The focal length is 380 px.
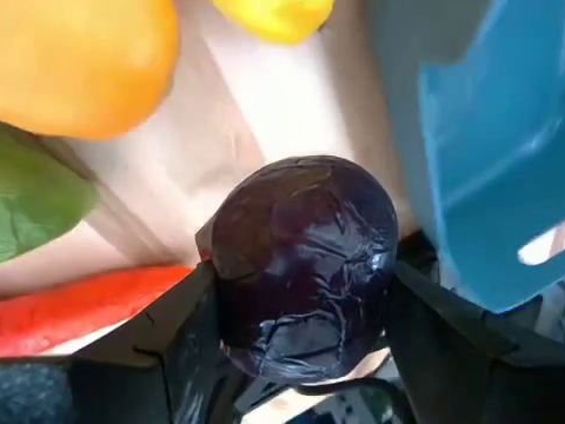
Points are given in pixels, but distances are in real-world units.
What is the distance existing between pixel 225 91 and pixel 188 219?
0.234ft

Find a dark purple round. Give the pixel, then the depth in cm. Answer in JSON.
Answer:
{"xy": [301, 265], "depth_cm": 8.7}

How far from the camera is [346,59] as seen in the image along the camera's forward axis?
0.590ft

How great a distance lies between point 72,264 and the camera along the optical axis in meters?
0.188

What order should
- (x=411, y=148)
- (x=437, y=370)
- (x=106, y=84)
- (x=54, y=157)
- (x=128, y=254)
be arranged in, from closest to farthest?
(x=437, y=370) < (x=106, y=84) < (x=54, y=157) < (x=411, y=148) < (x=128, y=254)

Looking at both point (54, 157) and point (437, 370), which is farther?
point (54, 157)

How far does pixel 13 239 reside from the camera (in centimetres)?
12.8

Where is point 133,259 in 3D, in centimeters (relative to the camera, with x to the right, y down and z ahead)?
(-8.0, 2.6, 20.2)

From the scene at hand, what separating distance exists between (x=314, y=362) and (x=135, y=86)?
88 millimetres

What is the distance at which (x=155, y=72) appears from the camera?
11.0cm

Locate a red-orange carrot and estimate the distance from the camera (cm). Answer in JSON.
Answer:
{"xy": [1, 324], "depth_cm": 16.5}

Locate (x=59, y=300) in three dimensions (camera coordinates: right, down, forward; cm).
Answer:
(-10.7, 4.3, 17.7)

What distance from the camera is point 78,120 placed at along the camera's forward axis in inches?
4.01

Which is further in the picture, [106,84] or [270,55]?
[270,55]

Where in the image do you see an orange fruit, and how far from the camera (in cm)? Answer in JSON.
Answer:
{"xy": [37, 59], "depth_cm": 8.8}

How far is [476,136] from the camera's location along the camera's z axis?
23.7 cm

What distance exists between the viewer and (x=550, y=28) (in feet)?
0.677

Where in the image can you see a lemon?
[278,14]

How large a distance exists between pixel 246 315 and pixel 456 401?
0.152ft

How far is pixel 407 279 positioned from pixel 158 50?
92 mm

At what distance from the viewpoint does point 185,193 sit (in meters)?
0.190
